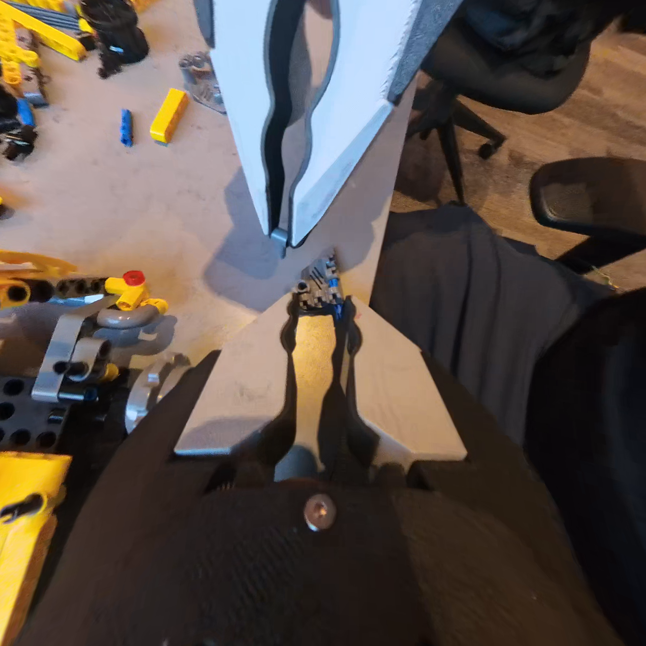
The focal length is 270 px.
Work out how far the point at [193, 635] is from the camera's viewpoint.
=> around 3.7cm
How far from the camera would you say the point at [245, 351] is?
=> around 9.4cm
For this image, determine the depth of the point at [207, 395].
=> around 7.7cm
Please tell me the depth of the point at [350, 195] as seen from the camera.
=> around 18.1cm
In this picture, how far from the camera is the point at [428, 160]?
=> around 110.3cm
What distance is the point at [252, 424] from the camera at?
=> around 7.0cm
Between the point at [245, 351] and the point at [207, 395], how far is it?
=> around 2.1cm
